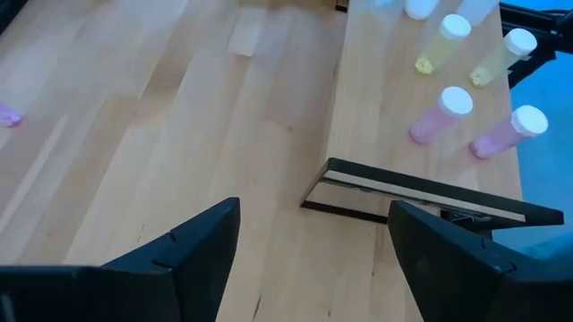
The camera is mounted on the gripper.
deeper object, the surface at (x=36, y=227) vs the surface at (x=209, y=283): The surface at (x=36, y=227)
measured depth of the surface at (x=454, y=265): 0.070 metres
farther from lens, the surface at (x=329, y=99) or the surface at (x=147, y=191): The surface at (x=329, y=99)
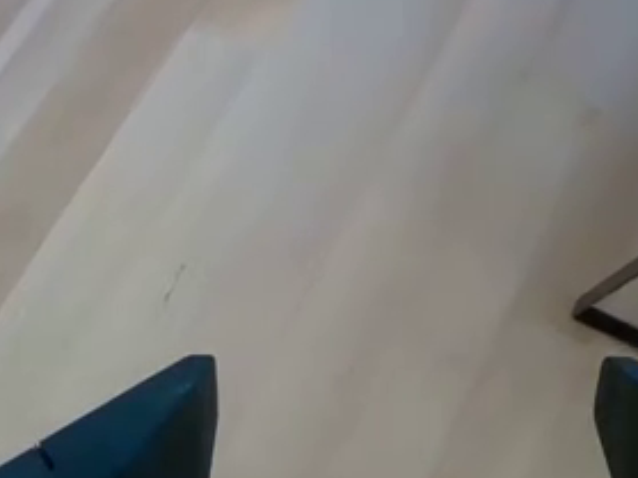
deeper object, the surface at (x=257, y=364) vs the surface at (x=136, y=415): The surface at (x=257, y=364)
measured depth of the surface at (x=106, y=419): 0.083 metres
